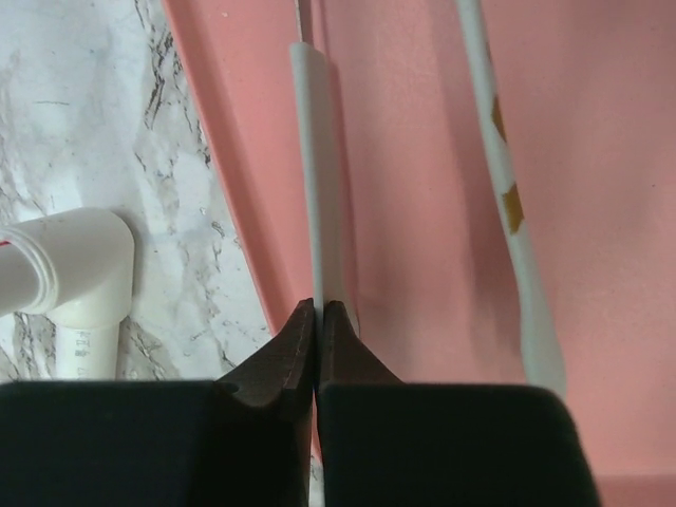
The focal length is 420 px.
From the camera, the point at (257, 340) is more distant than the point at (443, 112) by 53 millimeters.
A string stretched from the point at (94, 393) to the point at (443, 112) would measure 129 millimeters.
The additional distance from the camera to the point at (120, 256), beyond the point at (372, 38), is 39 millimeters.
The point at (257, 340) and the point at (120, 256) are 68 millimeters apart.
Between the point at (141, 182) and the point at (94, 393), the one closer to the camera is the point at (94, 393).
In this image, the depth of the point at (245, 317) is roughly 186 millimeters.
